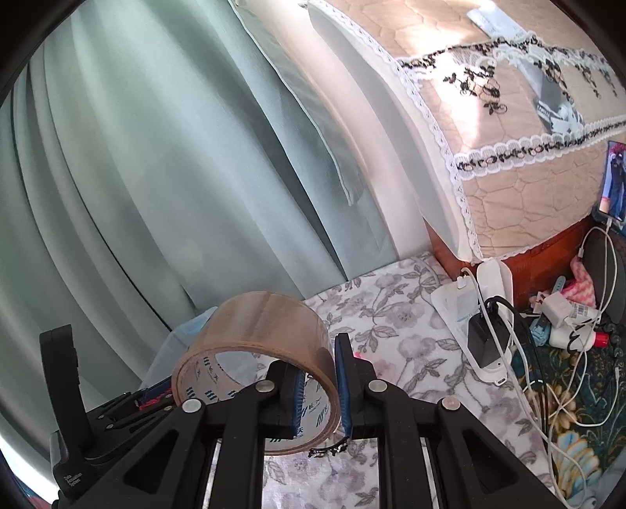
How far into the scene is the black toothed headband at pixel (329, 452), counting from the camera? -> Estimated at 27 cm.
Determine whether the brown packing tape roll at pixel (259, 337) or the white power strip at pixel (488, 374) is closer to the camera. -> The brown packing tape roll.
depth of pixel (482, 185) -> It's roughly 24 cm from the lens.
